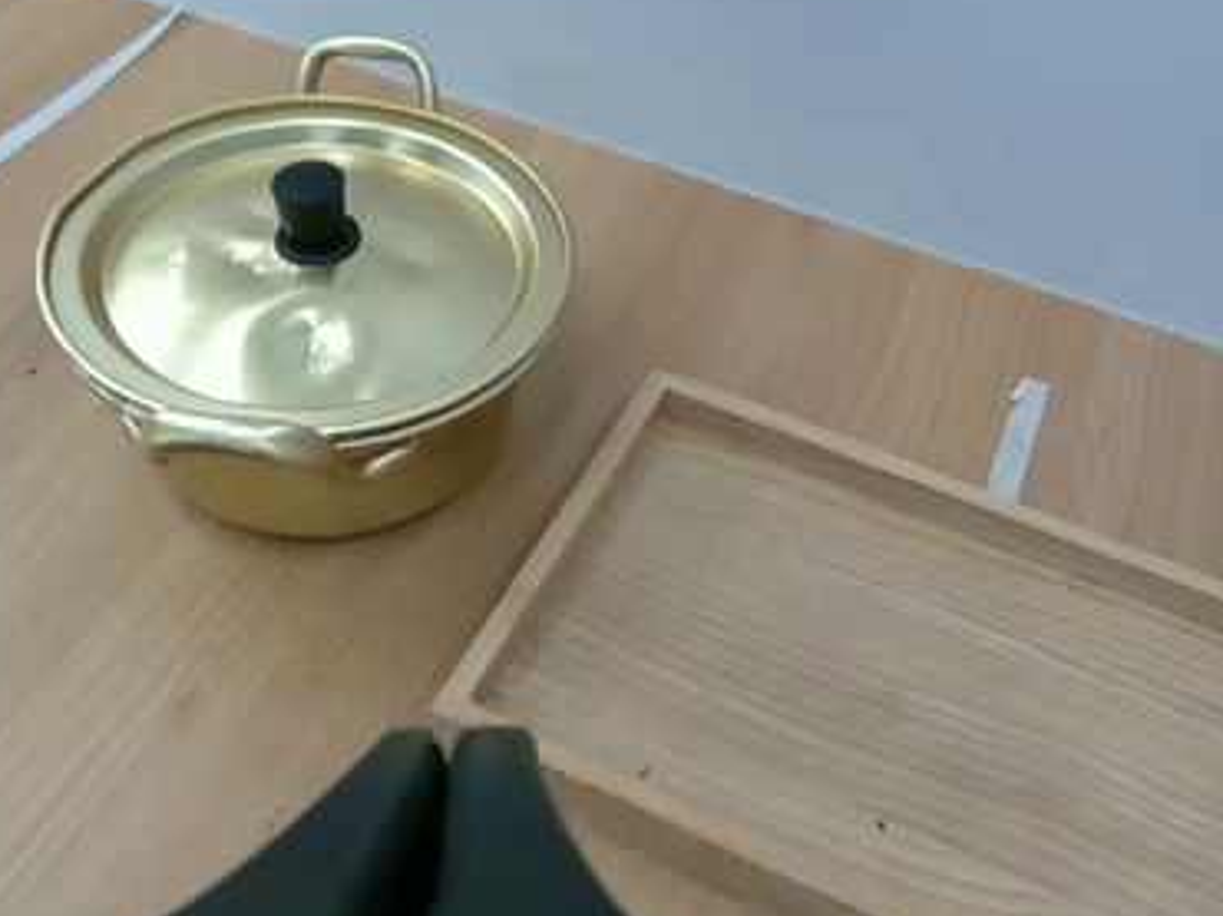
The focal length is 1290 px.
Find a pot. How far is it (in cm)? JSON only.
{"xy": [309, 286], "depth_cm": 40.2}
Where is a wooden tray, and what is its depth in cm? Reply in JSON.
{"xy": [1049, 772], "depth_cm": 38.0}
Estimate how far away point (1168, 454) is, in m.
0.487
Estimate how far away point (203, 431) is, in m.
0.336
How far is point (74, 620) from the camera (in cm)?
40.2
